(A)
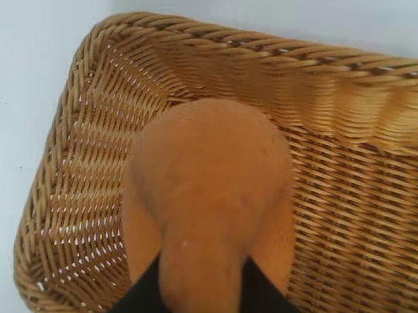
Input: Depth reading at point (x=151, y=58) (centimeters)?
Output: 26
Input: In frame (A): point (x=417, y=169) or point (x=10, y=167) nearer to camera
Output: point (x=417, y=169)
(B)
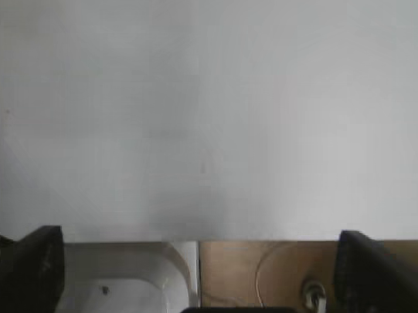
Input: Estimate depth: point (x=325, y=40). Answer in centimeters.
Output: 28
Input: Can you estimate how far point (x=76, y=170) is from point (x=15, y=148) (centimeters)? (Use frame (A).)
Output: 14
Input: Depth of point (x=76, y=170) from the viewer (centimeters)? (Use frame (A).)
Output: 25
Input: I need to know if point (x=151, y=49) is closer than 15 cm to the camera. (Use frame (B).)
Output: No.
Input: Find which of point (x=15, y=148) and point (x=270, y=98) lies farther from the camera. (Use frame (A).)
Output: point (x=15, y=148)
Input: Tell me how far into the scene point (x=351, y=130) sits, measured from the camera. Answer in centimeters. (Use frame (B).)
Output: 30
